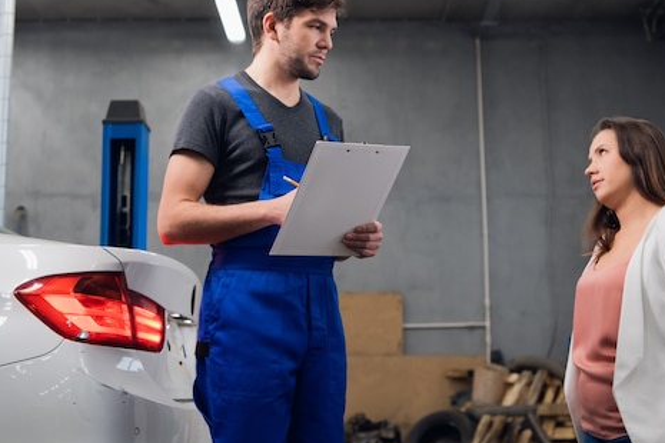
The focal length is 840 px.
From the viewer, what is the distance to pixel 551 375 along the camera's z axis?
25.2 ft

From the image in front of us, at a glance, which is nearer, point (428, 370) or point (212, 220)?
point (212, 220)

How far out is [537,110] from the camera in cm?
901

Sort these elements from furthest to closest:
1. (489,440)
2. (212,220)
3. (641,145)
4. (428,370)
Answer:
1. (428,370)
2. (489,440)
3. (641,145)
4. (212,220)

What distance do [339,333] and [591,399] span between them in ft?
2.14

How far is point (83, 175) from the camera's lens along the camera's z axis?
8873mm

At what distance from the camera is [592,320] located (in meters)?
2.09

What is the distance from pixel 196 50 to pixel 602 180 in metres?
7.43

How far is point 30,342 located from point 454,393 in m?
6.92

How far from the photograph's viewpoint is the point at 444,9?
884 cm

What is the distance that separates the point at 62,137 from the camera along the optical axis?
29.3ft

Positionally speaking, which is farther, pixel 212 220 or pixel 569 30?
pixel 569 30

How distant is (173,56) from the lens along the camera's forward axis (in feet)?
29.8

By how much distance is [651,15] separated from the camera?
893cm

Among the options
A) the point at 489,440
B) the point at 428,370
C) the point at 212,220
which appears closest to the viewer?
the point at 212,220

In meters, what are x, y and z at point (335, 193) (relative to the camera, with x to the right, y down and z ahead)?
(0.01, -0.06, 1.79)

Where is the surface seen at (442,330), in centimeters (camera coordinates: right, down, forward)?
(114, 113, 868)

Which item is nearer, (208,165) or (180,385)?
(208,165)

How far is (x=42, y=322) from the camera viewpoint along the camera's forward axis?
1863 mm

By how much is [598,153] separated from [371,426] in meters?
6.02

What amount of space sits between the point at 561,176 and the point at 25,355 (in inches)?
305

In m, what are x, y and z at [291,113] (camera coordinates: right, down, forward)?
(-0.10, -0.26, 2.02)

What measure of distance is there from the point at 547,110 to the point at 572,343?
715 centimetres
